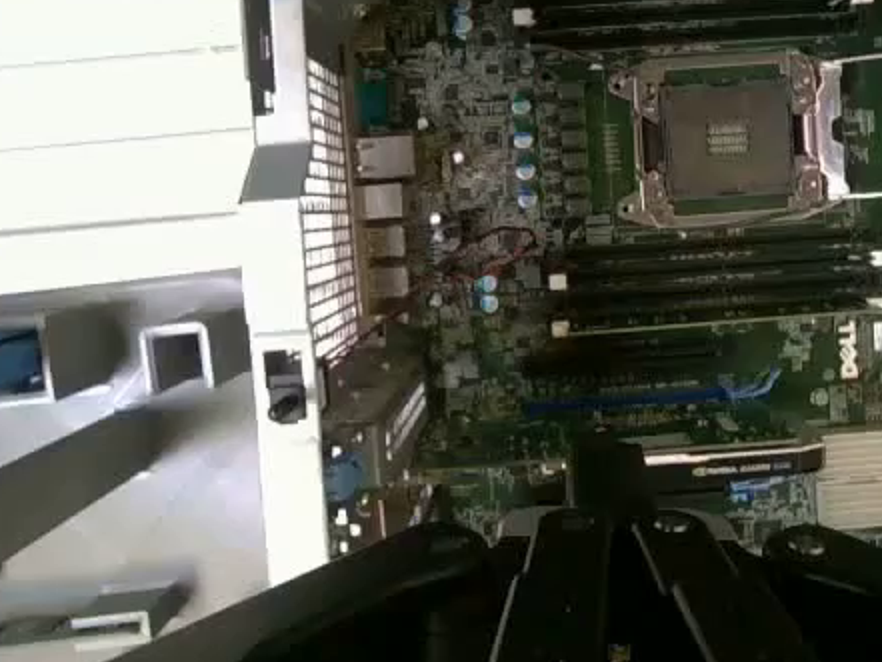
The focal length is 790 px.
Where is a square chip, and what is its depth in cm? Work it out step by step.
Position in the image: (727, 137)
Endpoints: (666, 143), (791, 136)
Size in pixels = √((791 − 666)² + (143 − 136)²) = 125 px
Physical size ≈ 5.6 cm
Distance = focal length × physical size / size in pixels = 790 × 5.6 / 125 = 35.4 cm
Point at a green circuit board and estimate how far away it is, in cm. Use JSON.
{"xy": [527, 137], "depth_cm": 34.6}
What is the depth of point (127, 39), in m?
0.37
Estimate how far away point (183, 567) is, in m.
0.38
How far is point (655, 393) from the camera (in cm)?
35.8
